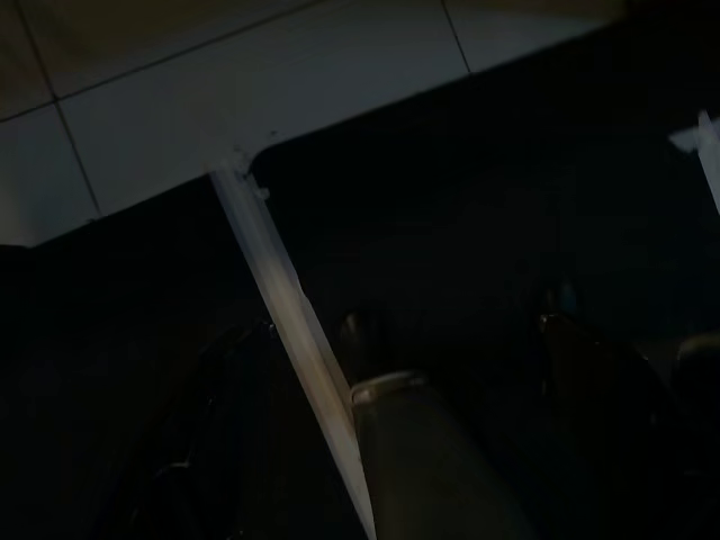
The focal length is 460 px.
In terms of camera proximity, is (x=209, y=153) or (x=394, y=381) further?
(x=209, y=153)

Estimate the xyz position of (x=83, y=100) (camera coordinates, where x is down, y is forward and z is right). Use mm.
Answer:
(-233, 633, -406)

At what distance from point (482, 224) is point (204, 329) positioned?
1.367 ft

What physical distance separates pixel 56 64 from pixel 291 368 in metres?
0.546

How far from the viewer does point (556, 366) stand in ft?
0.318

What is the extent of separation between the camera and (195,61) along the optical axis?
0.637 meters

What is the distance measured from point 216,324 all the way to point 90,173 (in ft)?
0.916

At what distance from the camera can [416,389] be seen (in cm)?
32.7

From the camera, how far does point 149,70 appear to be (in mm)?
635

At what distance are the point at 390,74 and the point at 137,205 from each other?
40.3 centimetres

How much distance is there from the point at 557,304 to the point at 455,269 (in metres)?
0.158

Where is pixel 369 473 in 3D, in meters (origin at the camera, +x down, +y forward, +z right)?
(0.110, 0.236, 0.000)

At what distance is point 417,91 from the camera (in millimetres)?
644

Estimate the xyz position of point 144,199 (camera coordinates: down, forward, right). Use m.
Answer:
(-0.092, 0.630, -0.316)

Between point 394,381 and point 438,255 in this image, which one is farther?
point 438,255

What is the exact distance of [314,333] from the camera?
0.633m

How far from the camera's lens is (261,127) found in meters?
0.634

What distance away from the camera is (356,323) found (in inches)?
24.94

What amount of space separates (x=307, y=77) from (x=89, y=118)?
0.316 meters

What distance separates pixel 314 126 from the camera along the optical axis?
63.6 cm
